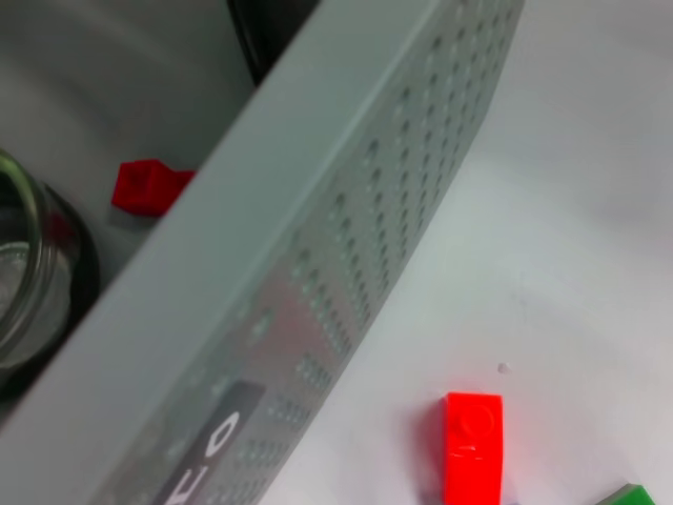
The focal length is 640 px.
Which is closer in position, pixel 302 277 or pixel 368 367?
pixel 302 277

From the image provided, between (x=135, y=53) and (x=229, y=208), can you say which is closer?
(x=229, y=208)

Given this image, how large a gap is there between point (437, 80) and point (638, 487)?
5.36 inches

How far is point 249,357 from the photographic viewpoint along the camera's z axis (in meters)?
0.095

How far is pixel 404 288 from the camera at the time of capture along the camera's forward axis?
0.212 meters

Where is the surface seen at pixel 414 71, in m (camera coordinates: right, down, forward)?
(0.013, -0.027, 0.095)

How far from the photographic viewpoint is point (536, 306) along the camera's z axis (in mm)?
206

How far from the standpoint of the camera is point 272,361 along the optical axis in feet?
0.359

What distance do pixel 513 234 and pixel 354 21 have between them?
163mm

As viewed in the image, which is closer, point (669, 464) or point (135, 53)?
point (669, 464)

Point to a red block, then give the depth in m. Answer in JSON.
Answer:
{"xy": [147, 186], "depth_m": 0.214}

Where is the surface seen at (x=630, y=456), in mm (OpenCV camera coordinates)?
(89, 59, 192)

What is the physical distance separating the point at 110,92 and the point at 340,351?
5.51 inches

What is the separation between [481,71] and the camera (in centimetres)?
15.4

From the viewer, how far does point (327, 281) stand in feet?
0.377

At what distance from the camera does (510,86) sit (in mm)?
226

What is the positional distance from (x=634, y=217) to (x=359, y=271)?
11.8cm

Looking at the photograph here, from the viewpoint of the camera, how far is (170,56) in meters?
0.242

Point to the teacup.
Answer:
[20, 273]
